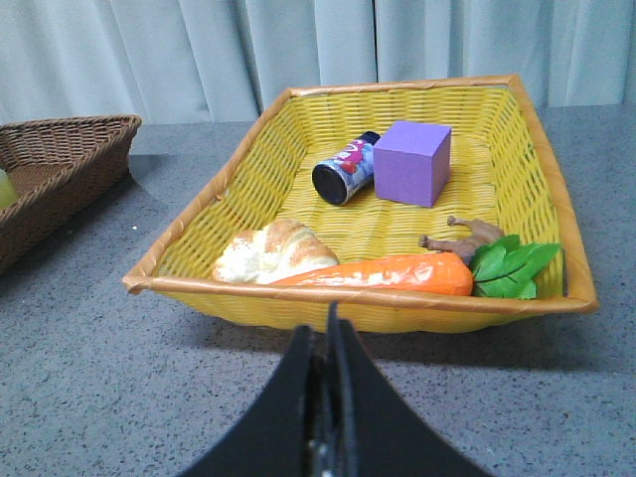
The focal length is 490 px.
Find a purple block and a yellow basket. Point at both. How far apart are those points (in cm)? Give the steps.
Purple block: at (411, 154), depth ≈ 45.2 cm
Yellow basket: at (507, 183), depth ≈ 45.7 cm
Difference in the image plane ≈ 9.3 cm
Depth difference = 45.7 - 45.2 = 0.5 cm
Straight-line distance = √(difference in the image plane² + depth difference²) = √(9.3² + 0.5²) = 9.3 cm
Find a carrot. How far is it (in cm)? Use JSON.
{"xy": [442, 272], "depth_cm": 30.1}
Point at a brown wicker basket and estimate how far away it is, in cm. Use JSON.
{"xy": [78, 166], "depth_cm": 51.9}
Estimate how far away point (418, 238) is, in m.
0.437
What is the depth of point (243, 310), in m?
0.333
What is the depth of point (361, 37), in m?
0.691
